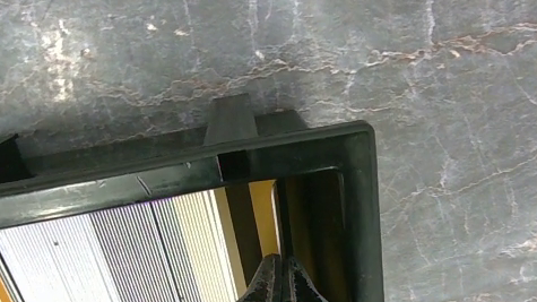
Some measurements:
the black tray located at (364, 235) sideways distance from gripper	2.3 cm right
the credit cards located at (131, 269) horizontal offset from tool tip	5.0 cm left
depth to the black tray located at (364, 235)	12.1 cm
